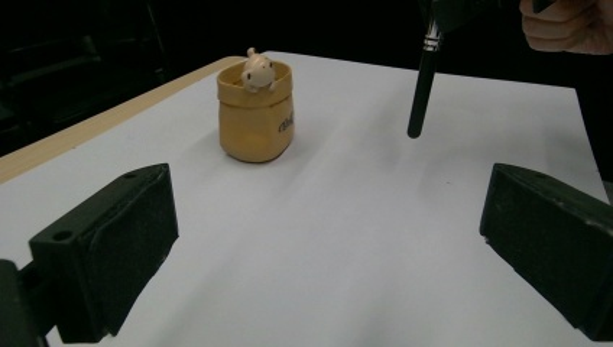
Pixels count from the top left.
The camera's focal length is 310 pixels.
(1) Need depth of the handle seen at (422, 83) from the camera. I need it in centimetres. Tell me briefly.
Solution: The handle seen at (422, 83) sits about 23.9 centimeters away.
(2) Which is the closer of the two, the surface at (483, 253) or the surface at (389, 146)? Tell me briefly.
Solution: The surface at (483, 253) is in front.
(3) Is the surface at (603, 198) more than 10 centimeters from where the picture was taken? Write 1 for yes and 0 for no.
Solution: 1
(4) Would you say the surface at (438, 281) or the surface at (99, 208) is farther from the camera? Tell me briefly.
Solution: It would be the surface at (438, 281).
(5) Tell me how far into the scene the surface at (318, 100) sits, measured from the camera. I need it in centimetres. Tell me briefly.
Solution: Depth: 43.2 centimeters.
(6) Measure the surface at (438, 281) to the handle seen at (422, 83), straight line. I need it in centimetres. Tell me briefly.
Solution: Best guess: 14.4 centimeters.
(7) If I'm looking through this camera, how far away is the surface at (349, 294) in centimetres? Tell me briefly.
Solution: Maybe 20.0 centimeters.
